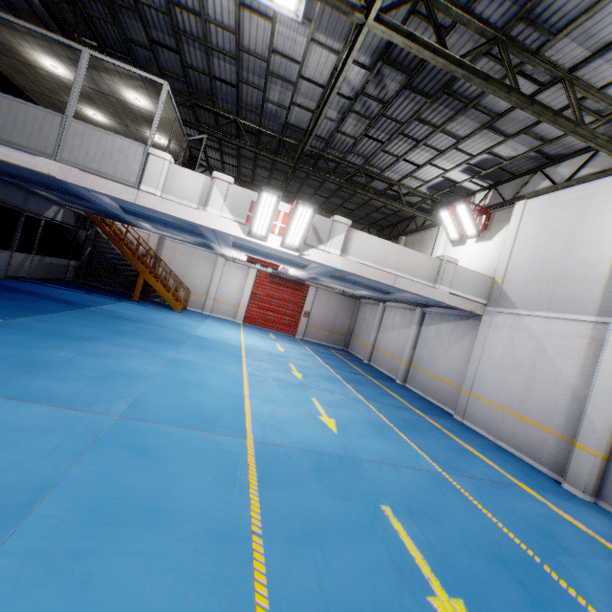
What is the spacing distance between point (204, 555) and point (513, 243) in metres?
12.1

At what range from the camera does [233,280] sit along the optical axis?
20484 mm

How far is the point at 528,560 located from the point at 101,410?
6.38m

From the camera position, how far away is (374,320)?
1948cm

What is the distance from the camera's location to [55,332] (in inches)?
308

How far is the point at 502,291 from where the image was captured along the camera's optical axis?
34.4 ft

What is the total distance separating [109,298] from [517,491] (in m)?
17.3

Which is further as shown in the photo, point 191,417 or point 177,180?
point 177,180

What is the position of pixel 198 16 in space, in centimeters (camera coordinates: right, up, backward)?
(-290, 781, -826)

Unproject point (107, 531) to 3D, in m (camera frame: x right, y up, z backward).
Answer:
(-1.79, -2.03, -2.75)

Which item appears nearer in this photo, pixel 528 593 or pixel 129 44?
pixel 528 593

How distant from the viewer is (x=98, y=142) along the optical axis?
26.3 ft

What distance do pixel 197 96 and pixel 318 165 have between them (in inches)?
234

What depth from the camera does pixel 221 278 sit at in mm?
20297

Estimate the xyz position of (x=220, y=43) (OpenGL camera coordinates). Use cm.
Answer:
(-254, 779, -908)

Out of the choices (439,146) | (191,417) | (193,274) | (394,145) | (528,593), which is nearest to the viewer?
(528,593)

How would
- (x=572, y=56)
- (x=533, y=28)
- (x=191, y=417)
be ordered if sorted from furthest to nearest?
(x=572, y=56) → (x=533, y=28) → (x=191, y=417)

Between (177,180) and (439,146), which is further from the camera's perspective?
(439,146)

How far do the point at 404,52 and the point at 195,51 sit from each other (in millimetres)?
6541

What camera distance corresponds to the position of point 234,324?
19.0 metres

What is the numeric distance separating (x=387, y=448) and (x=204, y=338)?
8491 mm

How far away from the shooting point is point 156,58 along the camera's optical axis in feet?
34.4

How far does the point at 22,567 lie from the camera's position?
7.45ft
